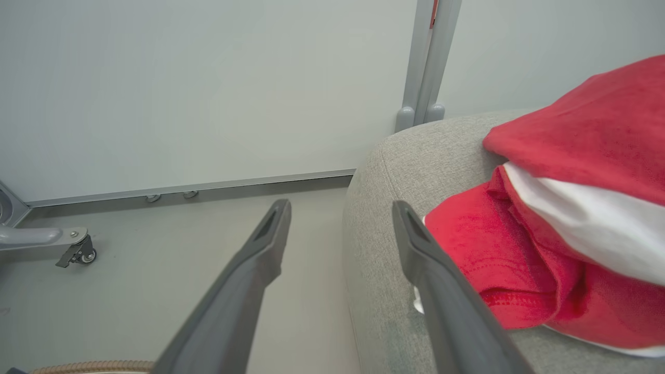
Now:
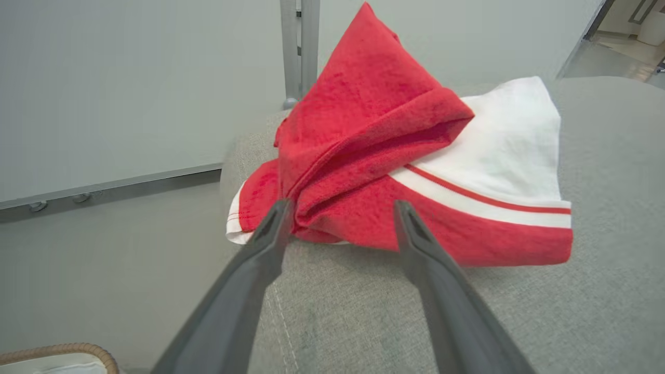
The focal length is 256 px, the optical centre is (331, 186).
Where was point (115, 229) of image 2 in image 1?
[216, 229]
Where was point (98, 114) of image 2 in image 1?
[218, 116]
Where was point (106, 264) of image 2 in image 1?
[206, 265]
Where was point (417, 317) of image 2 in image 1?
out of view
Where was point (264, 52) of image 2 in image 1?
[388, 57]
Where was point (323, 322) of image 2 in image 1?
out of view
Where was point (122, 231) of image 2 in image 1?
[223, 232]
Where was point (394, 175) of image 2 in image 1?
out of view
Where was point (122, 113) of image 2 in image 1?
[239, 117]
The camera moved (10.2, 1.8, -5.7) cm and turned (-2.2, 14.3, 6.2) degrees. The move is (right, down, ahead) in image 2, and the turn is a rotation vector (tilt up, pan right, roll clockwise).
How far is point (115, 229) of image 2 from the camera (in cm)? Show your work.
Match in image 1: (216, 229)
Lens distortion: too large to triangulate
Depth by eye ≈ 57.9 cm
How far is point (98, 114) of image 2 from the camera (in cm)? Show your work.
Match in image 1: (218, 116)
Lens distortion: too large to triangulate
Depth by eye ≈ 49.1 cm
